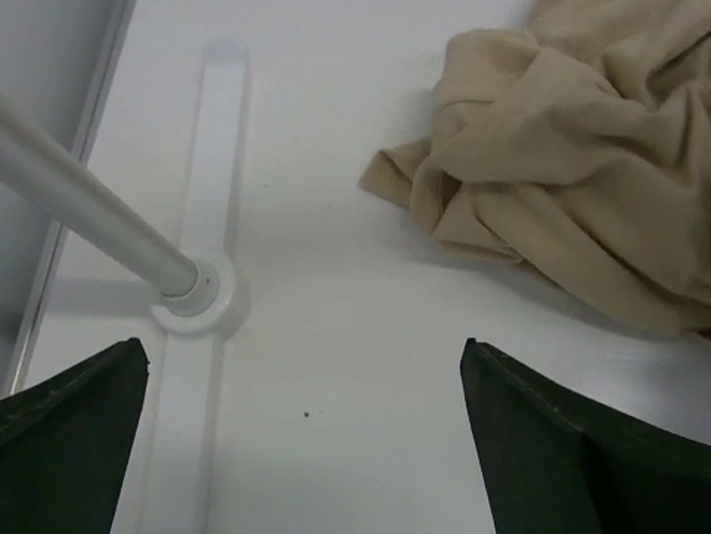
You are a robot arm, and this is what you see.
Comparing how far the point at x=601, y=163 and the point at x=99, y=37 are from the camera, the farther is the point at x=99, y=37.
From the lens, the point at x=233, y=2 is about 454 millimetres away.
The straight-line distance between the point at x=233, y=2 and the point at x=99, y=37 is 215 millimetres.
